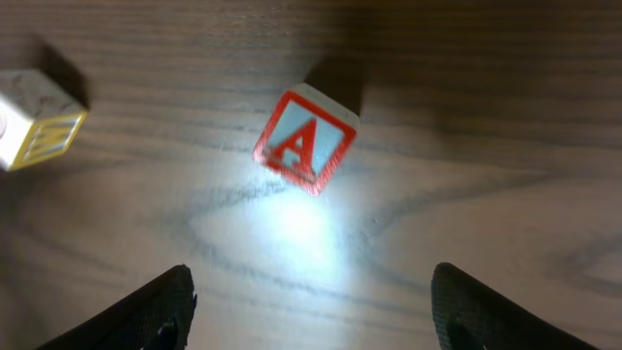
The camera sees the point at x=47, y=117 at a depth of 134 mm.
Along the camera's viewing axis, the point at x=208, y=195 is 160 mm out.
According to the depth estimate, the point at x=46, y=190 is 175 mm from the camera.
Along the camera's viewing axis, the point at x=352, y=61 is 128 mm out.
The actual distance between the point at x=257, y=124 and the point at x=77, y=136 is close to 97 mm.
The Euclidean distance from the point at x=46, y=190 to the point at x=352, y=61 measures 180 mm.
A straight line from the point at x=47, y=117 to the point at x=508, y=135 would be 195 mm long.
